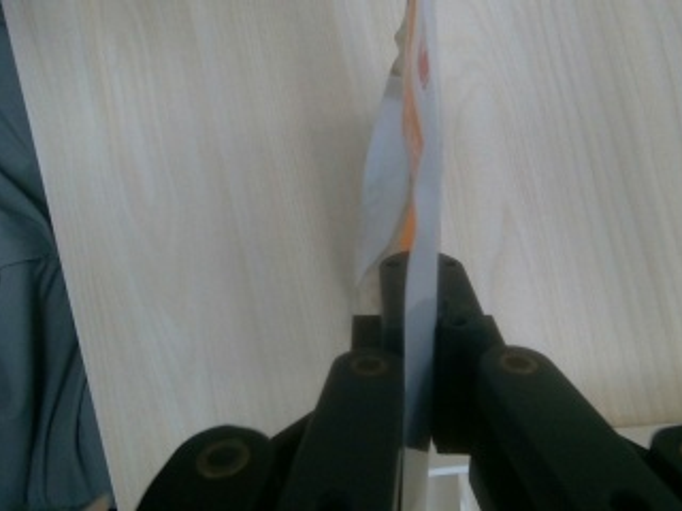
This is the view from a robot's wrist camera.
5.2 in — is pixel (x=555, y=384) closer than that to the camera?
Yes.
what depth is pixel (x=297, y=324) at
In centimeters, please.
26.6 cm.
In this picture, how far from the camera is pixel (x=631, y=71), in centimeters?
23.8 cm.
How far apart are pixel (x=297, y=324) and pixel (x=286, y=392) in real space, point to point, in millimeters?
40 mm.
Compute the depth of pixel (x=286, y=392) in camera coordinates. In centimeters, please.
26.8 cm.
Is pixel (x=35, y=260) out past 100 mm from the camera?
Yes.
